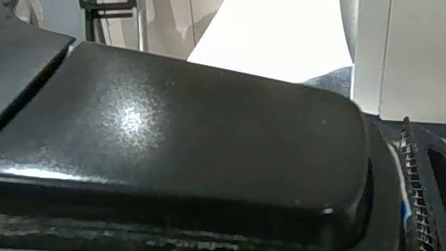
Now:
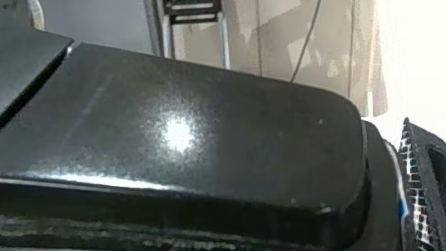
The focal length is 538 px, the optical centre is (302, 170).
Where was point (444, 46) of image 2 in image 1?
[266, 37]
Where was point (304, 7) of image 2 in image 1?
hidden
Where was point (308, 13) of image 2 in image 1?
hidden
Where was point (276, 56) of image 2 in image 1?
hidden
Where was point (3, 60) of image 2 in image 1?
on the gripper
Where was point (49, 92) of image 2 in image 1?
on the gripper
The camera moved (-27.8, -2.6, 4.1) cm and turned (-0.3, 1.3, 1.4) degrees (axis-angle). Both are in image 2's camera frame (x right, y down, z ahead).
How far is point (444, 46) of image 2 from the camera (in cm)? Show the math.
Match in image 1: (266, 37)
Lens distortion: small
Corrected for the turn = (266, 37) rotated by (0.3, -1.3, -1.4) degrees = (250, 35)
Disparity in x = 250 - 444 = -194 px
Pixels from centre = 250 - 302 = -52 px
Depth = (focal length * move right - pixels from centre * move ahead) / disparity = (538 * (-27.8) - (-52) * 4.1) / (-194) = (-14956.4 - (-213.2)) / (-194) = -14743.2 / (-194) = 76.0 cm
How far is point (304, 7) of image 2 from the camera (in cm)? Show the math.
Match in image 1: hidden, so can't triangulate
Estimated depth ≈ 162.7 cm
